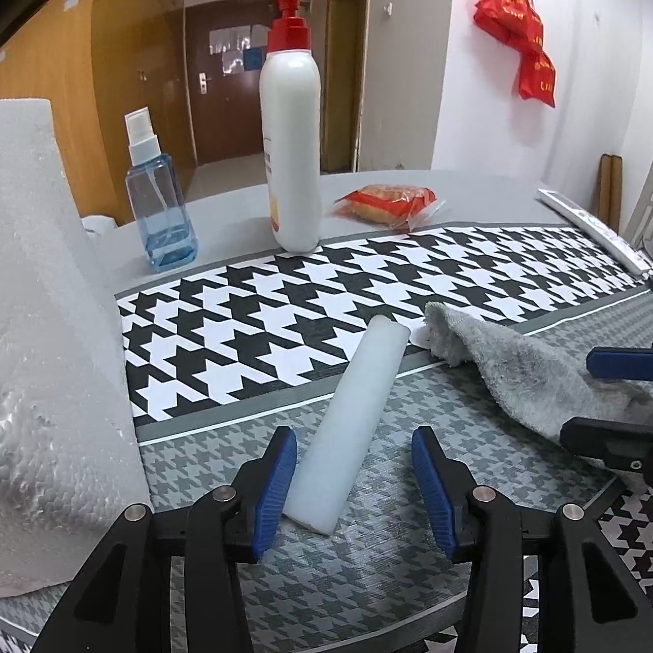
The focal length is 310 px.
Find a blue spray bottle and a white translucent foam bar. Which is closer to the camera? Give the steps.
Blue spray bottle: at (154, 193), depth: about 16.6 cm
White translucent foam bar: at (326, 473), depth: about 11.3 cm
Depths: 11.3 < 16.6
Closer to the camera: white translucent foam bar
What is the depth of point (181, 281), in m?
0.20
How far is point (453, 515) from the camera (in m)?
0.07
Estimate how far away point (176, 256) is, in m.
0.21
